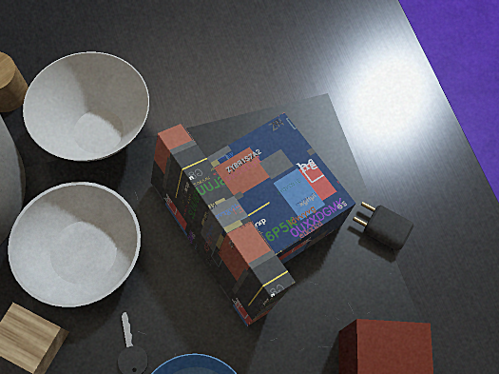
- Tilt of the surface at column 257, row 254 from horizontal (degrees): 13 degrees
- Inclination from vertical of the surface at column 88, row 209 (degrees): 50 degrees
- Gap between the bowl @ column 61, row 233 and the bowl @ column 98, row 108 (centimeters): 2.0 cm
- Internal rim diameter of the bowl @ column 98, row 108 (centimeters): 12.2 cm
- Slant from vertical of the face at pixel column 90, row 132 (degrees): 90 degrees
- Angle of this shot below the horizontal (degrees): 66 degrees
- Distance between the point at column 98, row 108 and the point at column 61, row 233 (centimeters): 14.7 cm
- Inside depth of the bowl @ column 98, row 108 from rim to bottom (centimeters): 5.3 cm
